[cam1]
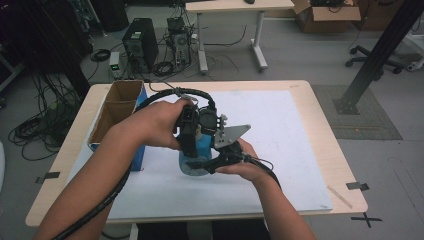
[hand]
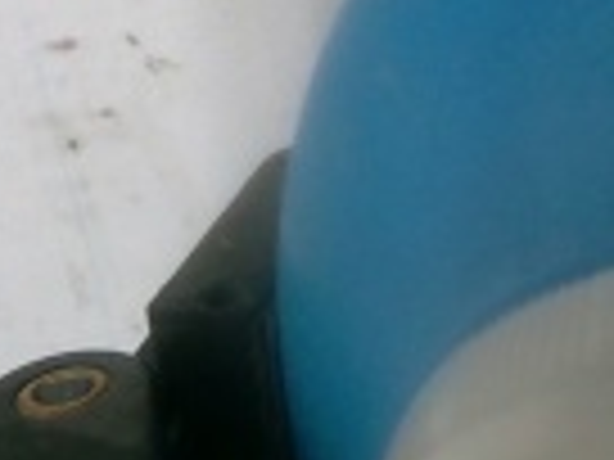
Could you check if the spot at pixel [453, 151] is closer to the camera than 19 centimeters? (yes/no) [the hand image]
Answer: Yes.
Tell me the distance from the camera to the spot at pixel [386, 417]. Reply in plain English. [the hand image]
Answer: Somewhere near 9 centimeters.
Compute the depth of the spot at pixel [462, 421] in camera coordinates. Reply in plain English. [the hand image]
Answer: The depth is 7 centimeters.
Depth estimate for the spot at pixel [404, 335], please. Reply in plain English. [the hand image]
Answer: Depth: 8 centimeters.
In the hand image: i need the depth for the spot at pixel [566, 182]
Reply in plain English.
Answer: About 8 centimeters from the camera.
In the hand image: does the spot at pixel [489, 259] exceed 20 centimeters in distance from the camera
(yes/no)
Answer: No.
